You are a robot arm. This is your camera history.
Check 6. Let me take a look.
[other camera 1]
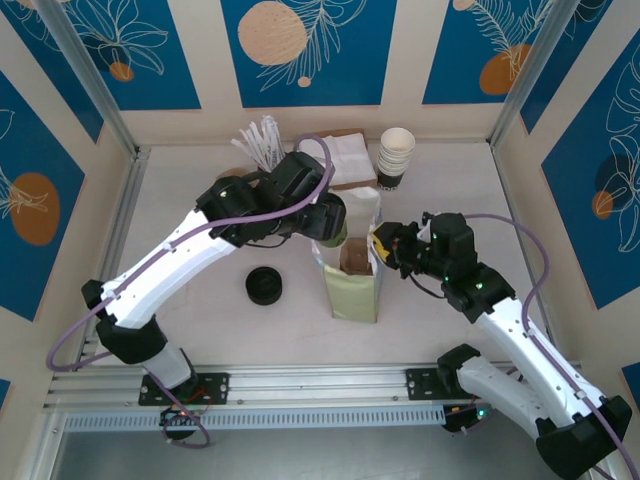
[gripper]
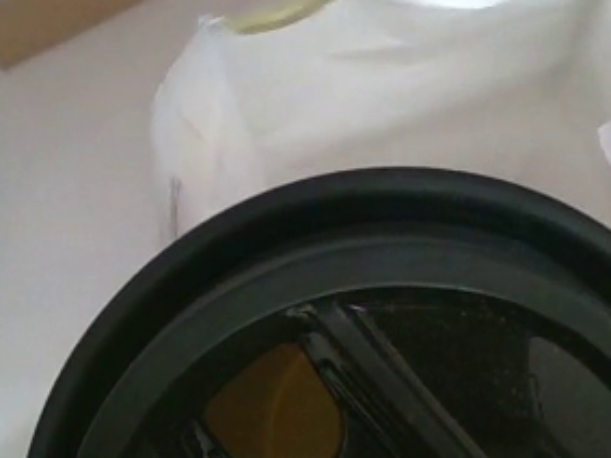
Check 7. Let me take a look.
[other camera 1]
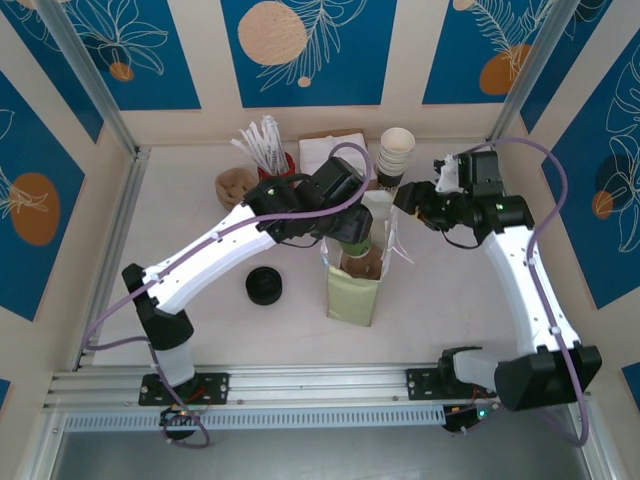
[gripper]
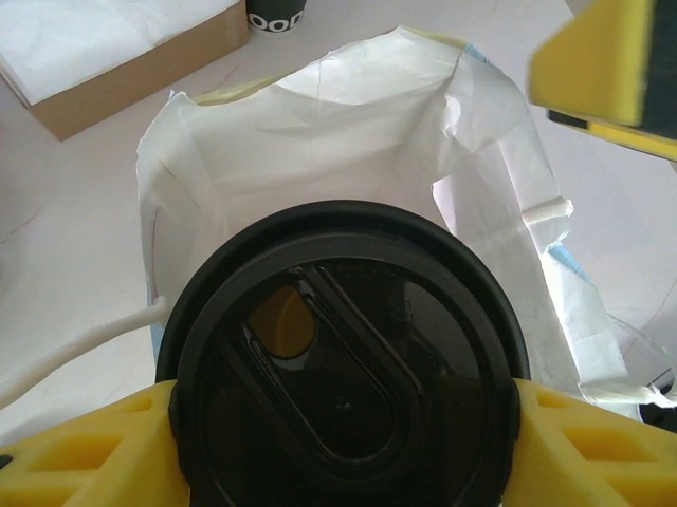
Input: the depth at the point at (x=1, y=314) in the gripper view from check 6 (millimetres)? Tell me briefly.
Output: Roughly 426 millimeters.
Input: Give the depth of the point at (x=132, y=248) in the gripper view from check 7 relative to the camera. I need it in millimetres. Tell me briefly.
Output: The camera is 367 millimeters from the point at (x=132, y=248) in the gripper view from check 7.
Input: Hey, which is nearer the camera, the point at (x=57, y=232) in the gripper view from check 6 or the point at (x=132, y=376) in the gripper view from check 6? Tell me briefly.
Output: The point at (x=132, y=376) in the gripper view from check 6 is closest.
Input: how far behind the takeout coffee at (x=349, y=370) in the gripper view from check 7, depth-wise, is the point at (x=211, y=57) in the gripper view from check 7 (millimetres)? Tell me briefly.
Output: It's 315 millimeters farther away.
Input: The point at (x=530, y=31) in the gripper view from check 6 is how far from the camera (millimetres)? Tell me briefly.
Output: Somewhere near 211 millimeters.
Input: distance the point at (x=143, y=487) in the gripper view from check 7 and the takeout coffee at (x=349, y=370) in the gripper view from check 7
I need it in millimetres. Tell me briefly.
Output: I get 44 millimeters.
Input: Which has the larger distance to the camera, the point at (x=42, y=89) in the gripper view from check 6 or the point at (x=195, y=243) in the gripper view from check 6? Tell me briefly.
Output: Farther: the point at (x=42, y=89) in the gripper view from check 6
